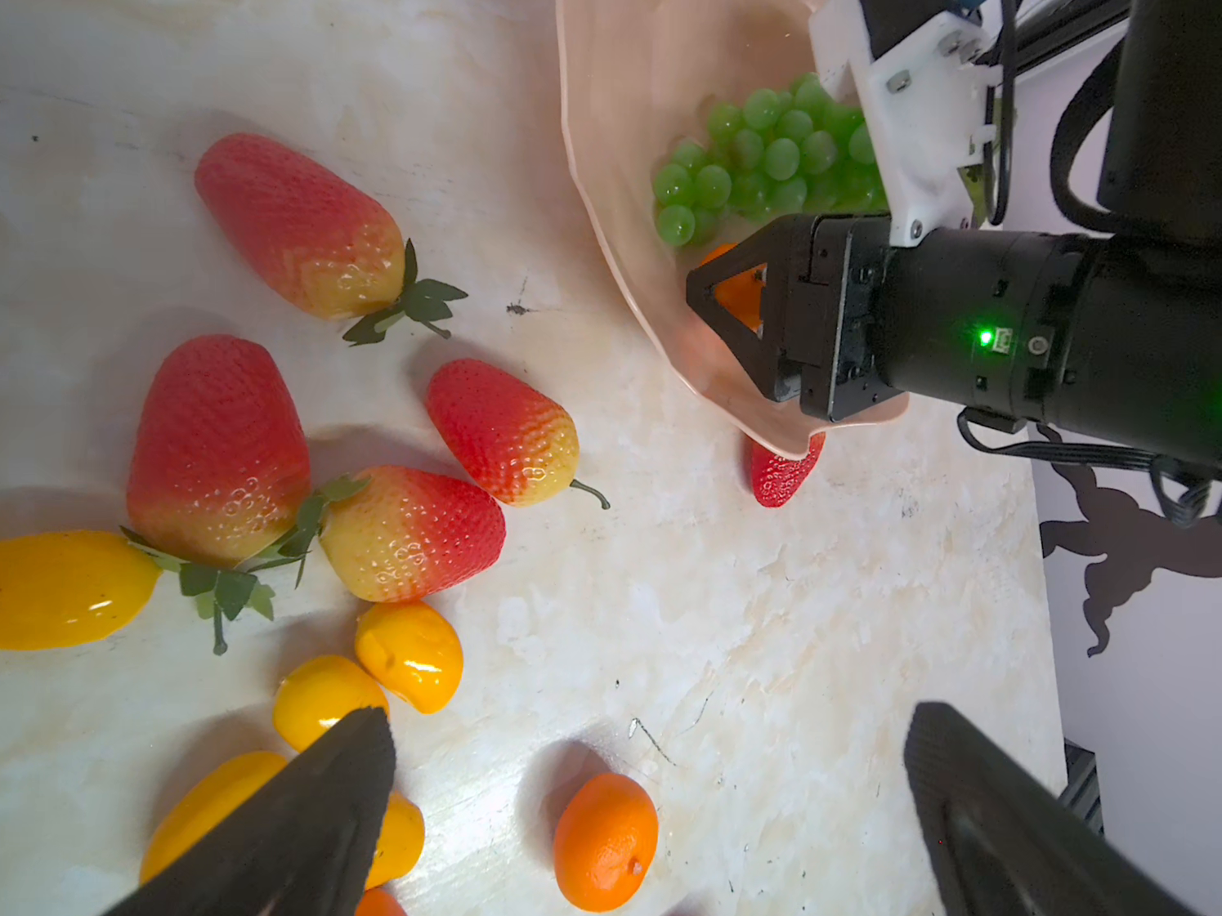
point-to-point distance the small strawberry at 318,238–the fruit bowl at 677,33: 0.21 m.
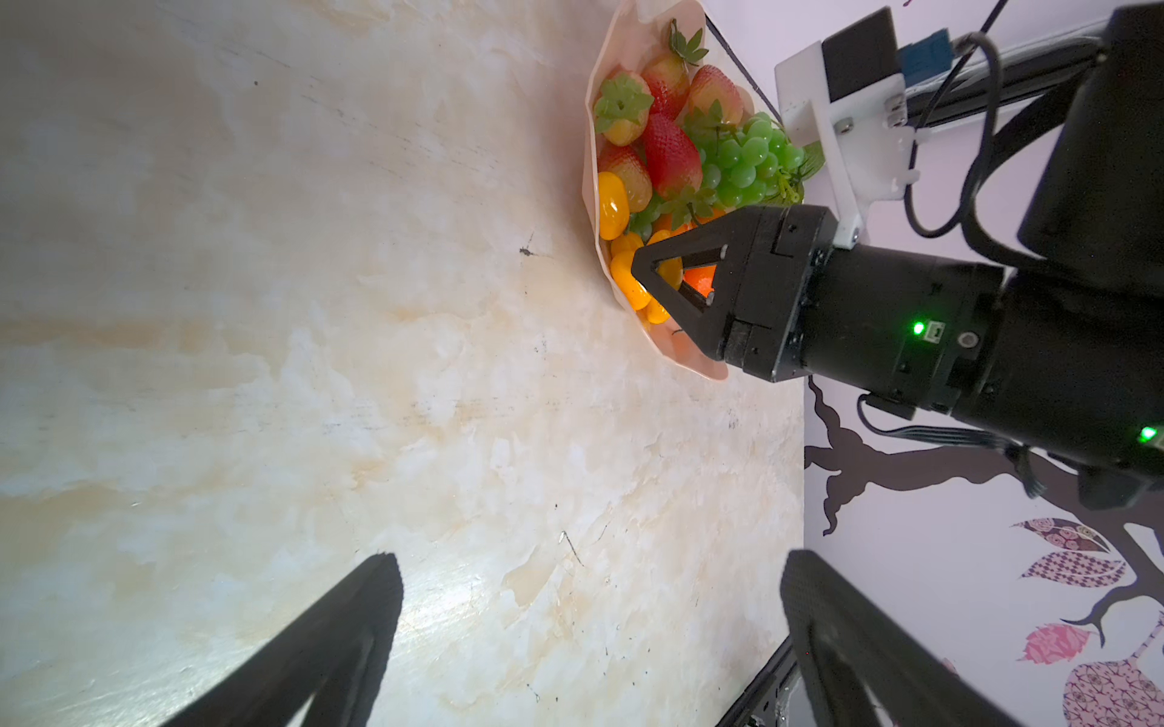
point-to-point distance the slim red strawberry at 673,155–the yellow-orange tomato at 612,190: 0.06 m.
